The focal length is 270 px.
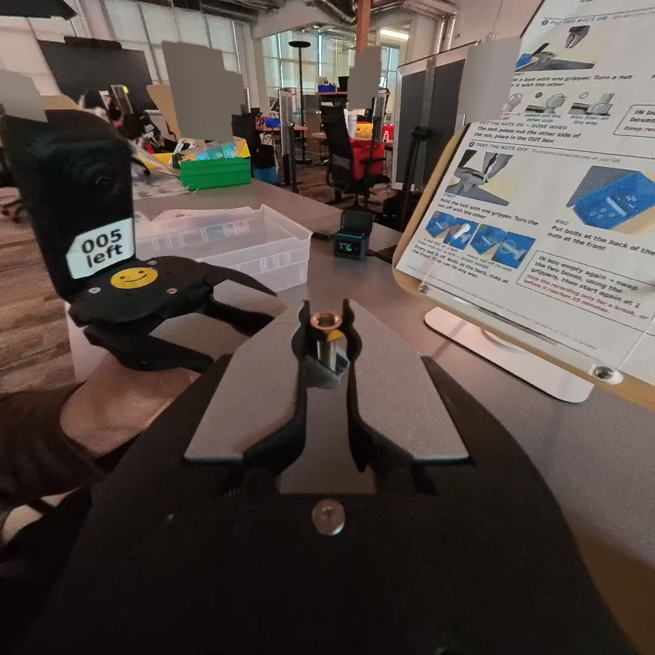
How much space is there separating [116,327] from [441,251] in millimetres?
355

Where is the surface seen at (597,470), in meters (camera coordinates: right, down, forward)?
(0.266, 0.141, 0.271)

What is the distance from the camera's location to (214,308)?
170mm

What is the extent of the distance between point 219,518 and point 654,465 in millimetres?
427

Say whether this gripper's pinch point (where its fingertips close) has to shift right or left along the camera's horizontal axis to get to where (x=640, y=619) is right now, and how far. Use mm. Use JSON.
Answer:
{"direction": "right", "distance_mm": 220}

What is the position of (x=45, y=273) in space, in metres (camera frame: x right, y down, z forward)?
(-2.226, -0.426, 2.167)

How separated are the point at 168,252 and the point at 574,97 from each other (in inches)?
25.41

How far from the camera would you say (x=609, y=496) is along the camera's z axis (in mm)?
254

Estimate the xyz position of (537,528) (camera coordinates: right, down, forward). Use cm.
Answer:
(4.0, 3.8, 5.2)

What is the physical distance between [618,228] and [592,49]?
19.7 centimetres

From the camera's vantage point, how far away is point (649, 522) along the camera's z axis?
0.781 feet

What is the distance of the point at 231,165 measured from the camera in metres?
1.14

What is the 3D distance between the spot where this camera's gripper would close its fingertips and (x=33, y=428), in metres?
0.25

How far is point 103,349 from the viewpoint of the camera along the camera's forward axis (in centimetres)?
39.6

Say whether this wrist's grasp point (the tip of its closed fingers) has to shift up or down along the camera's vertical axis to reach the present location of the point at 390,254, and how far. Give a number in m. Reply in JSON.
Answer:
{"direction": "up", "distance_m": 0.161}

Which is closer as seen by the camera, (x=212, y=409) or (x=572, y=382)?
(x=212, y=409)

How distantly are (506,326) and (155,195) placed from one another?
123.0 cm

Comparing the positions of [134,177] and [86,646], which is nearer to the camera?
[86,646]

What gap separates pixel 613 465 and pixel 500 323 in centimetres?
17.5

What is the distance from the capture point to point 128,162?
145 millimetres

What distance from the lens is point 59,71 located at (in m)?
4.49

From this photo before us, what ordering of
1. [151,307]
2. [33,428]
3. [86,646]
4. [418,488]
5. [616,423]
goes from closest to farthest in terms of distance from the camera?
[86,646] → [418,488] → [151,307] → [33,428] → [616,423]

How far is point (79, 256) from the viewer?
0.503 feet

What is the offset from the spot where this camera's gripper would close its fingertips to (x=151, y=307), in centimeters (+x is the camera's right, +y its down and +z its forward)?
(-9.8, 0.2, 0.1)

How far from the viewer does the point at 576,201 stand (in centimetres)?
28.1

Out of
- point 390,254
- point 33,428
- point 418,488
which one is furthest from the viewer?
point 390,254

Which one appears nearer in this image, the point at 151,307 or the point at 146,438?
the point at 146,438
